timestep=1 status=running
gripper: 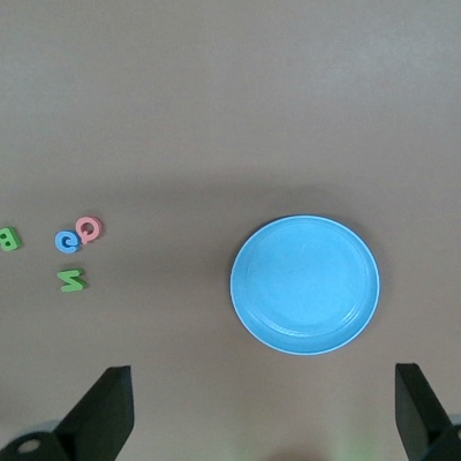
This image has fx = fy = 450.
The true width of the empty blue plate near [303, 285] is 19.9 cm.
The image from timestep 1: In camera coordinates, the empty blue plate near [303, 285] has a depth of 61.2 cm.
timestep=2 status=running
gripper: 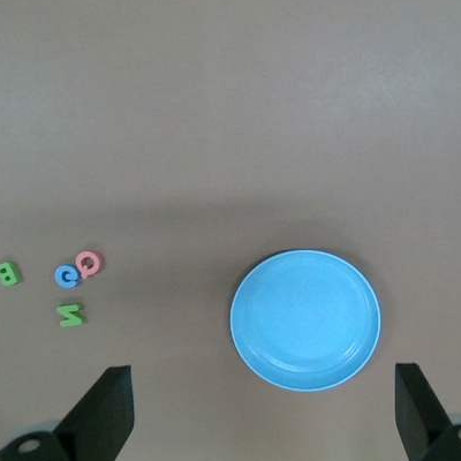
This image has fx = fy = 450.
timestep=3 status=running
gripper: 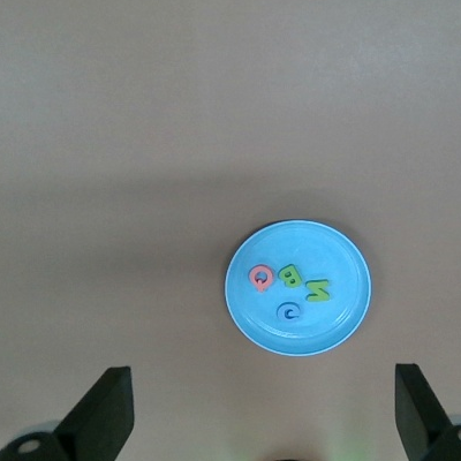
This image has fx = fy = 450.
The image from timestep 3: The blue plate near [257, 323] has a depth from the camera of 63.3 cm.
